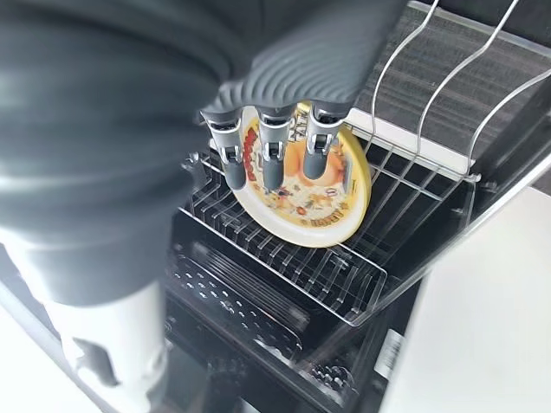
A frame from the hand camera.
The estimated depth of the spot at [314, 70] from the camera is 76 mm.
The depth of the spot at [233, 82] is 67 mm.
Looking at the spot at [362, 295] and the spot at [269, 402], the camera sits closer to the spot at [269, 402].
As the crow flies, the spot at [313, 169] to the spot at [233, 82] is 106 mm.
